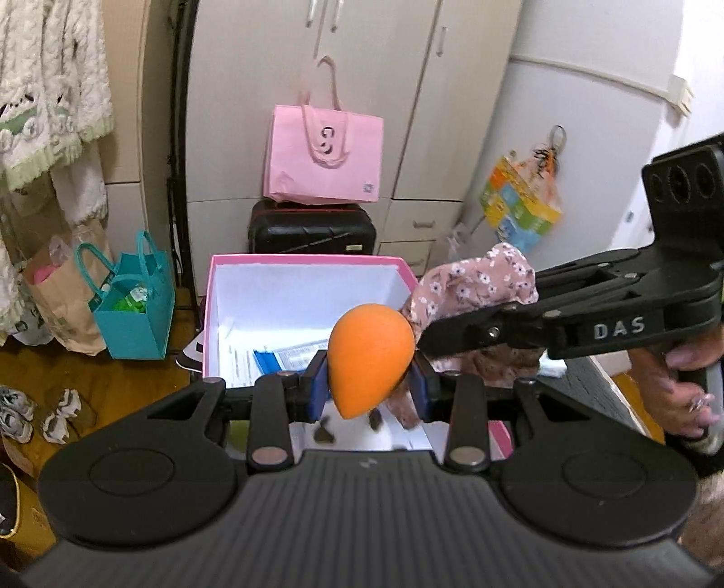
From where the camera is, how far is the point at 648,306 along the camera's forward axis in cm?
9.3

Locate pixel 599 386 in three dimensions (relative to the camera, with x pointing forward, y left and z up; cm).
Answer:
(42.8, -37.3, -17.1)

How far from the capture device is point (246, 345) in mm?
361

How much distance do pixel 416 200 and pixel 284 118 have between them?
0.616 meters

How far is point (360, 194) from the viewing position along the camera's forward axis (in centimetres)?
94.8

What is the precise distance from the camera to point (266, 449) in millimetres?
63

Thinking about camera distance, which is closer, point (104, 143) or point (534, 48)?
point (104, 143)

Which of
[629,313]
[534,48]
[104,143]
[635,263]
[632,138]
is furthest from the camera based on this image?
[534,48]

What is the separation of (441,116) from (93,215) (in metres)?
1.219

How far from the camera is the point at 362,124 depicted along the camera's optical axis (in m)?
0.898

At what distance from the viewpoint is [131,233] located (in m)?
0.991

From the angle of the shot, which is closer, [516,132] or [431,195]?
[516,132]

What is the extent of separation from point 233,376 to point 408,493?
31.9 cm

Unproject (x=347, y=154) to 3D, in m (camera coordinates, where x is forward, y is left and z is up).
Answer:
(0.905, 0.053, 0.352)

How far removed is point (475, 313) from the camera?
0.147 metres

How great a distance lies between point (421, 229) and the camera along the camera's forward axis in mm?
1362

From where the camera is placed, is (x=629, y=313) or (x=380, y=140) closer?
(x=629, y=313)

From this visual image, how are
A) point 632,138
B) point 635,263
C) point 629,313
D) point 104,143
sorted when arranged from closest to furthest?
1. point 629,313
2. point 635,263
3. point 632,138
4. point 104,143

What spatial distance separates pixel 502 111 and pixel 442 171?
34.7 centimetres

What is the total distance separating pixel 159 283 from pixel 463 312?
3.130 ft

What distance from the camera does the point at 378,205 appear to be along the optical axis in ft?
3.958

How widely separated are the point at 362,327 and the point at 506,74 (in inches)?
53.07

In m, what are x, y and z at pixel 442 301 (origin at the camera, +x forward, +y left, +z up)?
(0.156, -0.036, -0.010)
